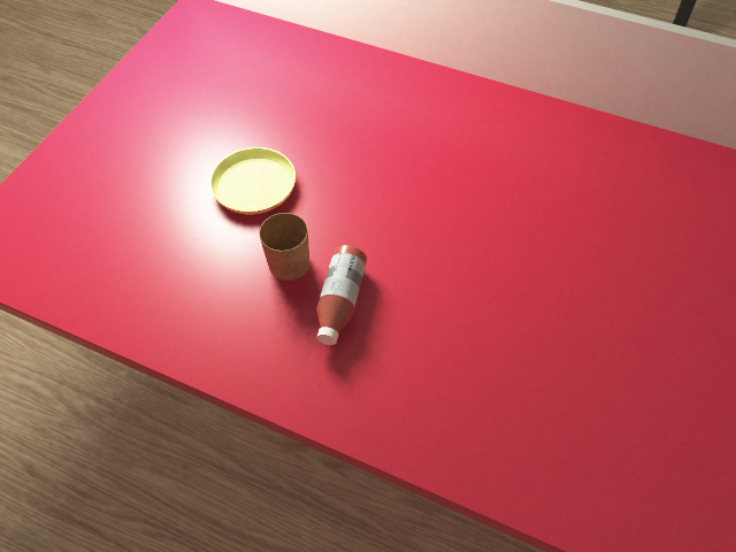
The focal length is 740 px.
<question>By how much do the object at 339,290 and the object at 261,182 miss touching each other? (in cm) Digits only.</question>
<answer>14.7</answer>
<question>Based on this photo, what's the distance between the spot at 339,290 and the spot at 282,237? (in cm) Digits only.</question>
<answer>15.9</answer>
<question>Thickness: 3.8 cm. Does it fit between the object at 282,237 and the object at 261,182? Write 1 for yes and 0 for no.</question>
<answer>1</answer>
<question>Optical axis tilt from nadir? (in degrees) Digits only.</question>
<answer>34</answer>
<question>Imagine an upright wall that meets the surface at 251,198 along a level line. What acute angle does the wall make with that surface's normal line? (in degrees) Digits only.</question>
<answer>0</answer>
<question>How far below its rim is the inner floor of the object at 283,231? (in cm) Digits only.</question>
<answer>8.4</answer>
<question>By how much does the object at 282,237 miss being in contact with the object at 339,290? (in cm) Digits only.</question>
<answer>3.8</answer>
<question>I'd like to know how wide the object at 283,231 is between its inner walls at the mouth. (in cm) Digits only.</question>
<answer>7.3</answer>
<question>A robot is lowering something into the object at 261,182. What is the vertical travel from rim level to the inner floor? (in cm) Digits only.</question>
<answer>1.8</answer>
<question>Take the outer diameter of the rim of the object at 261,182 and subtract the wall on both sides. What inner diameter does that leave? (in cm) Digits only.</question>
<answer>14.4</answer>
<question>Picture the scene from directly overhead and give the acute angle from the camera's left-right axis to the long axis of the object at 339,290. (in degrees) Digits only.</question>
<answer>78</answer>
